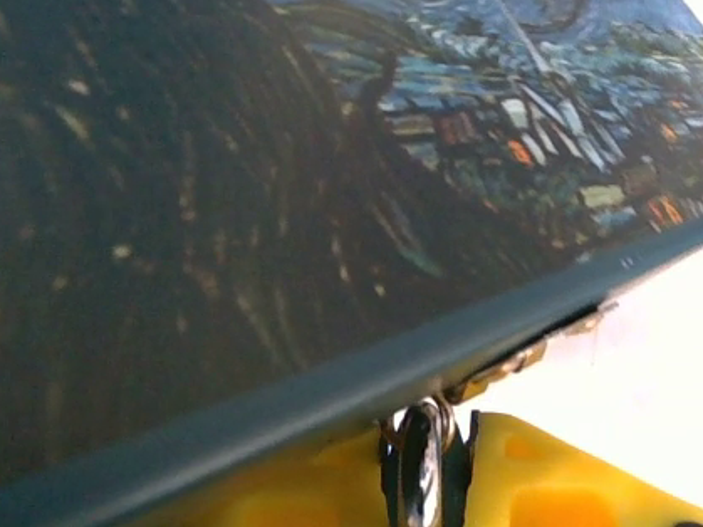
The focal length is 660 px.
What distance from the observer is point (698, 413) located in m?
0.44

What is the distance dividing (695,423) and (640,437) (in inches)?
3.54

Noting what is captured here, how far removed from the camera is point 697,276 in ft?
1.47

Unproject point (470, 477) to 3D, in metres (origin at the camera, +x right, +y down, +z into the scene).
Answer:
(0.013, 0.024, 0.075)

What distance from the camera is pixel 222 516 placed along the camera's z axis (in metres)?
0.07

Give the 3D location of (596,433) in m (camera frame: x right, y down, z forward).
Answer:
(0.127, 0.088, 0.339)

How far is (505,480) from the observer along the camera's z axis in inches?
2.88

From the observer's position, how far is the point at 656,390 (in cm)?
39.4

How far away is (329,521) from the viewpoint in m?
0.07

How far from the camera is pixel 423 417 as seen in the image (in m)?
0.07

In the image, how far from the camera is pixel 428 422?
7.4cm

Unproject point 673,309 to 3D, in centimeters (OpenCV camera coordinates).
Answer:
(21.0, 3.1, 41.5)

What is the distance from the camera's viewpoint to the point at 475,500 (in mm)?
69
